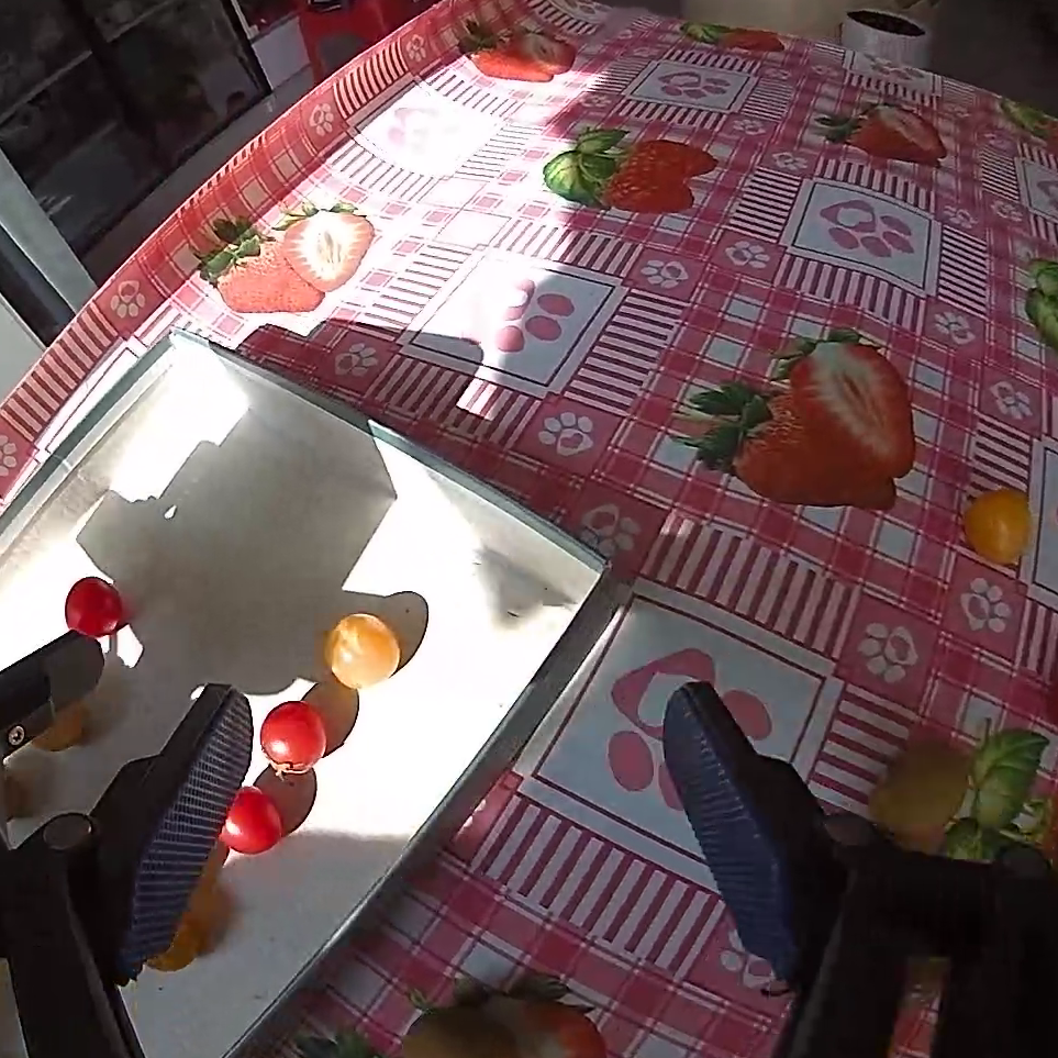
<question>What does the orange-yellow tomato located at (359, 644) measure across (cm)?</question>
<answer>2.1 cm</answer>
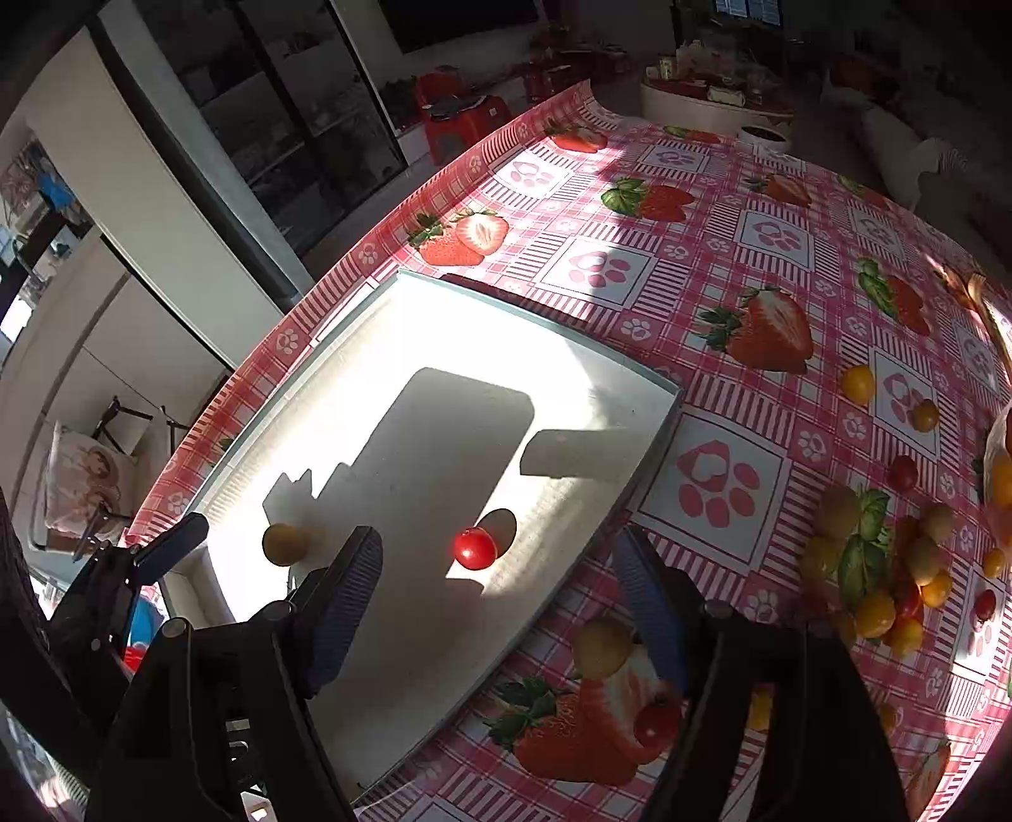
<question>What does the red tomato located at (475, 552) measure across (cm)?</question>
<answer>1.9 cm</answer>
